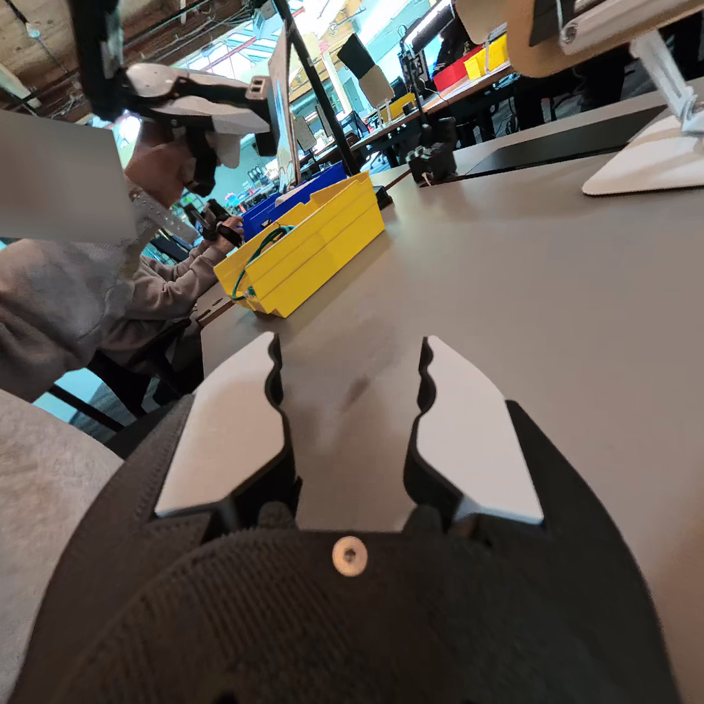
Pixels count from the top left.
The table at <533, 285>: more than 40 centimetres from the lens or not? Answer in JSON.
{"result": false}

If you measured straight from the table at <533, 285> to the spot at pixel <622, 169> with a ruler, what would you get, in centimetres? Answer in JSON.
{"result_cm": 19.2}

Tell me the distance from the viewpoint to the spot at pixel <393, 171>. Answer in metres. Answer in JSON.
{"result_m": 0.912}

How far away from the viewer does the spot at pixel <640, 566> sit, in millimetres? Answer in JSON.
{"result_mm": 116}

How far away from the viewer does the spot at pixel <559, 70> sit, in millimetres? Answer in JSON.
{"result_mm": 263}

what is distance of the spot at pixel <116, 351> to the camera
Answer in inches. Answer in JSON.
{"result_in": 40.3}

